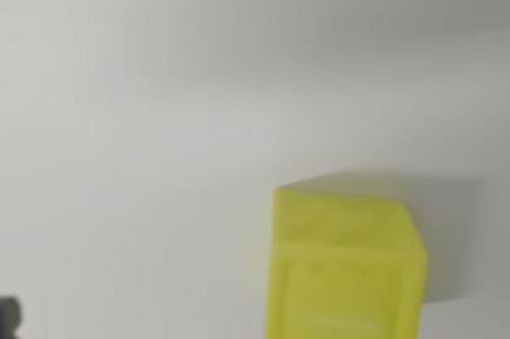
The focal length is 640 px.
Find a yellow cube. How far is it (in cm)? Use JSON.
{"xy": [349, 254], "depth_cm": 22.1}
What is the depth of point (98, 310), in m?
0.286
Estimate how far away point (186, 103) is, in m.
0.259
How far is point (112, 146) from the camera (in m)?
0.265
